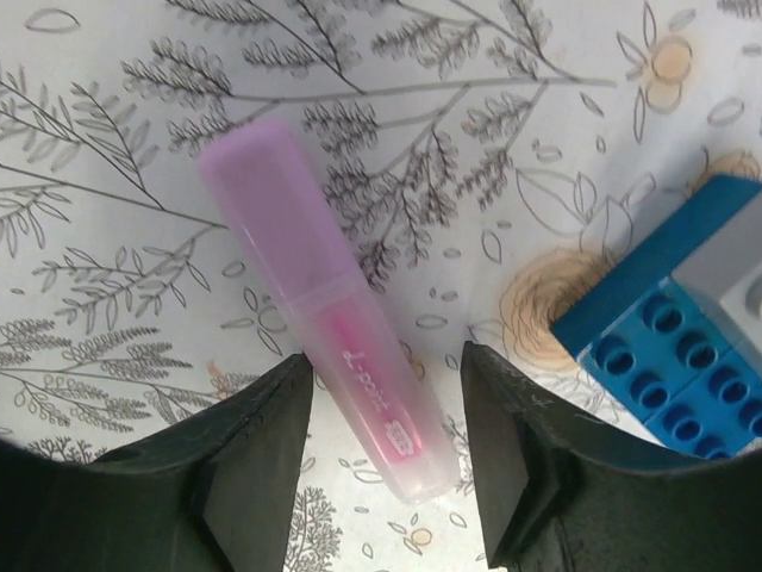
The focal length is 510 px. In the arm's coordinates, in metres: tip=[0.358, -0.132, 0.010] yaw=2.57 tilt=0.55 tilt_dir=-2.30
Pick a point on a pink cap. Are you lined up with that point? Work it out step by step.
Pink cap: at (254, 167)
Going straight down, the gripper lands at: (387, 355)
Error right in the picture ≈ -0.034 m
Error up in the picture ≈ 0.054 m
Picture right, in the arm's axes = (cos(yaw), sin(yaw)) = (cos(2.57), sin(2.57)) = (-0.841, 0.541)
Picture up, in the arm's axes = (-sin(yaw), cos(yaw)) = (-0.541, -0.841)
Move = error right × picture right + error up × picture up = -0.034 × (-0.841, 0.541) + 0.054 × (-0.541, -0.841) = (-0.001, -0.064) m
Goal = tip + move = (0.358, -0.132) + (-0.001, -0.064) = (0.357, -0.196) m
Length of the move = √((-0.001)² + (-0.064)²) = 0.064 m
Lined up (within 0.02 m)? 0.064 ≥ 0.02, so no
